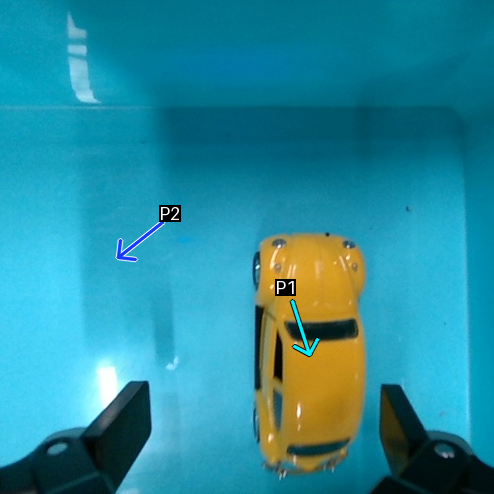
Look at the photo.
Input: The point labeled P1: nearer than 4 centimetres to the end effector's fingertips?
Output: yes
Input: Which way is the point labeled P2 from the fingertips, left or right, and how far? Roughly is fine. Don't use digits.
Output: eight centimetres left
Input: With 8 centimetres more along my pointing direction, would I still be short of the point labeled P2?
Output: no
